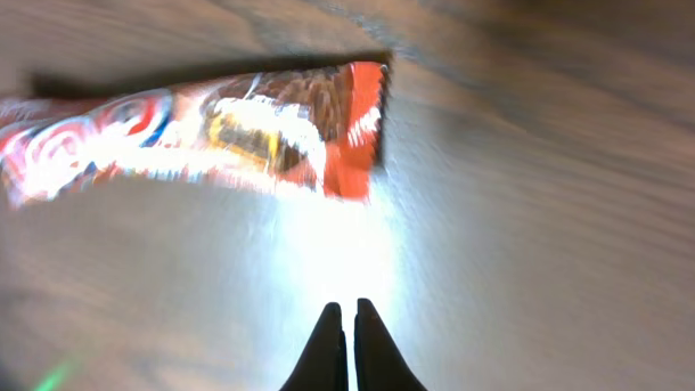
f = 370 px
- How far back is point (32,89) relative to point (575,286), as seen by the camera? A rough figure will do.
- Around 2 cm, I think.
- distance from camera to point (374,17)? A rough figure will do.
- Its depth is about 13 cm.
- I want the one farther from the camera, point (648,130) or point (107,204).
- Point (107,204) sits farther back.
- Estimate the camera's range to point (82,365). A rough figure will do.
- About 26 cm.
- Quick check: how far is point (374,17) from point (82,365)? A rough figure will do.
- 31 cm
- camera to point (56,262) distance pls
A rough figure will do.
- Maybe 22 cm.
